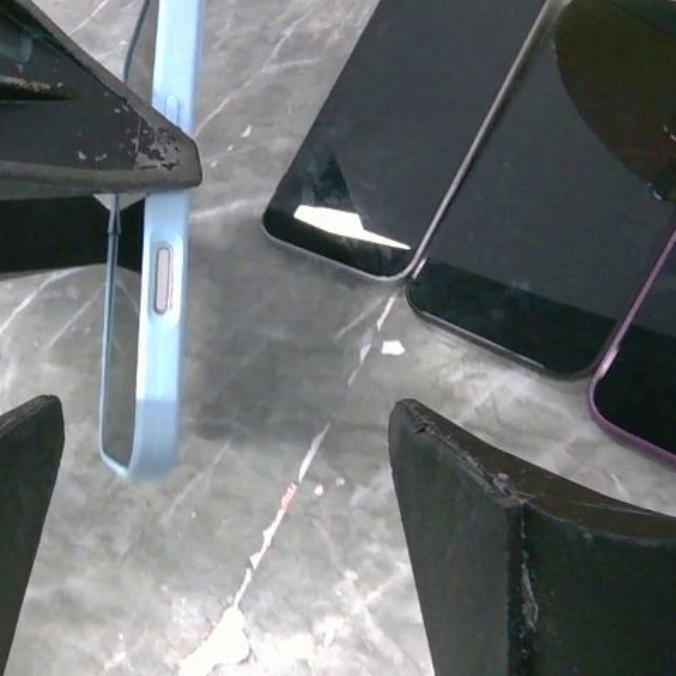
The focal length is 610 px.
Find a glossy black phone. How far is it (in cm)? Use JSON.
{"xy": [551, 235], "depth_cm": 21.6}
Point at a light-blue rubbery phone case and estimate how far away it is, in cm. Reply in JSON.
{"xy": [178, 78], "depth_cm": 16.2}
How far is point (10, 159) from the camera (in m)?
0.136
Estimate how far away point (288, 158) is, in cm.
27.7
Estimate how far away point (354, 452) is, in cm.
22.7
